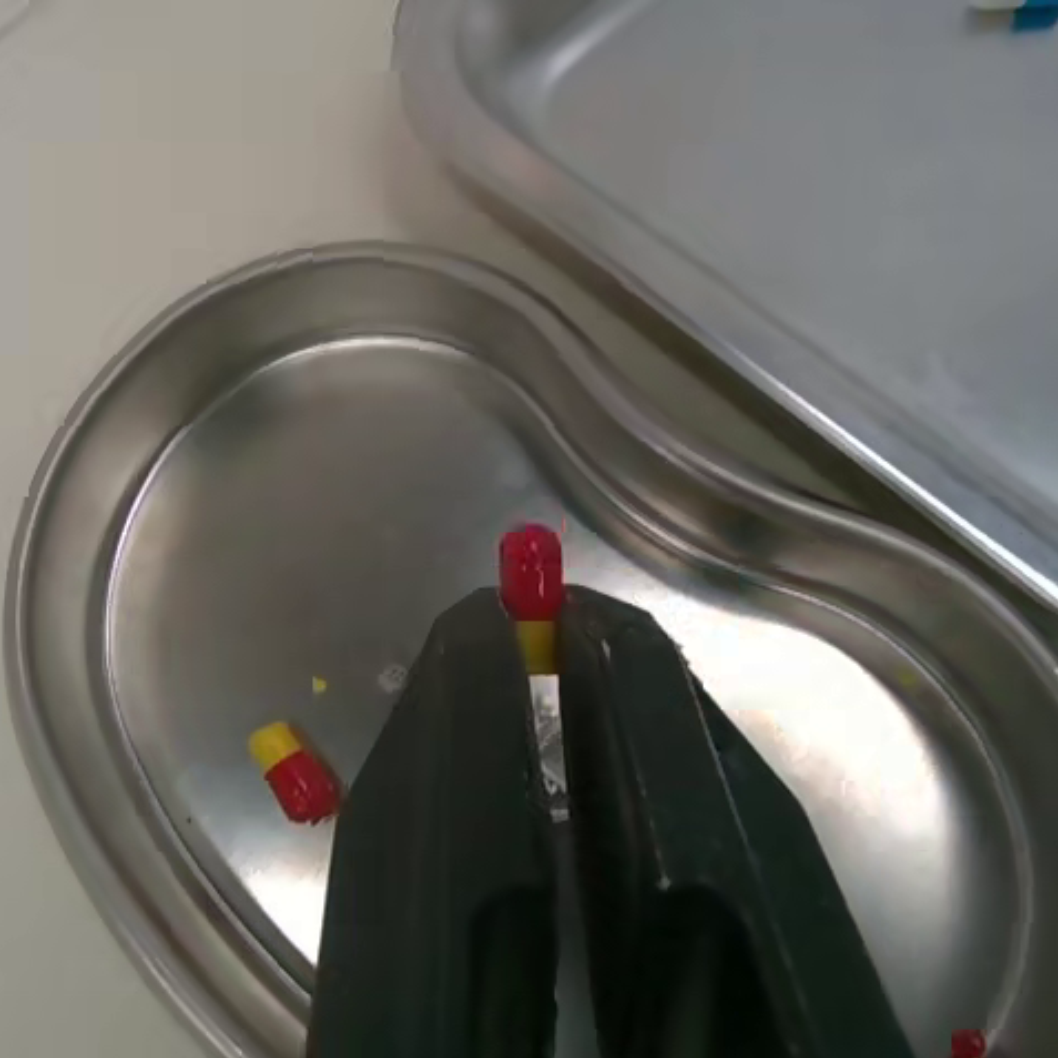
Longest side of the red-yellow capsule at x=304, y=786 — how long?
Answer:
19 mm.
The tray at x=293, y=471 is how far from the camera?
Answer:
179 mm.
